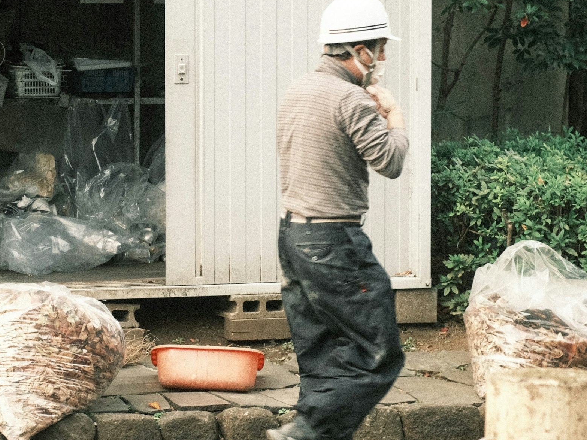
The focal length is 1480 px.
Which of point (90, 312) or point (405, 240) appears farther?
point (405, 240)

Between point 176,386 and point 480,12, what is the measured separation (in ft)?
17.9

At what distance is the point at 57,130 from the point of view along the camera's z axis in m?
11.0

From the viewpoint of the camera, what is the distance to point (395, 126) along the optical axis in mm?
6111

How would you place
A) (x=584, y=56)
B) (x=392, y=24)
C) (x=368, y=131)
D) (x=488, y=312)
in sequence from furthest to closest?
(x=584, y=56) > (x=392, y=24) > (x=488, y=312) > (x=368, y=131)

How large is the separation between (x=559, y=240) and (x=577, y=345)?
1.34 metres

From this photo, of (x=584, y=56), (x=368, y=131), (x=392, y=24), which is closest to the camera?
(x=368, y=131)

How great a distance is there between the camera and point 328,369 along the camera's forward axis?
607 cm

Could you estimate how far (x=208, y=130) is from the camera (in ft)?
26.7

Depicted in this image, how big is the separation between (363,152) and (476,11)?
6036 millimetres

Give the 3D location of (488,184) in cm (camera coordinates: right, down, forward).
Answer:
(116, -22, 898)

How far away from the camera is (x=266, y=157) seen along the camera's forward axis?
8285 mm

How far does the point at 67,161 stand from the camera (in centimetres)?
1062

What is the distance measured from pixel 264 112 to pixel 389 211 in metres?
0.95

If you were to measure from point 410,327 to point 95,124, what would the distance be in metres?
3.28

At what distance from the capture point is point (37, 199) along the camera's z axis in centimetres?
981

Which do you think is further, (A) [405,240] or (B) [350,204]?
(A) [405,240]

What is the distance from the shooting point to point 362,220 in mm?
6555

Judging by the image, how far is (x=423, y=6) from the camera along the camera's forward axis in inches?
338

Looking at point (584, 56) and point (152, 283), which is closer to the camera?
point (152, 283)

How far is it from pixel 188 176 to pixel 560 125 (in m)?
5.24

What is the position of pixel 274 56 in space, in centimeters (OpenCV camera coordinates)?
(-10, -91, 828)

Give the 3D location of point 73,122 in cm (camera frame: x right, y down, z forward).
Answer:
(-161, -71, 1076)
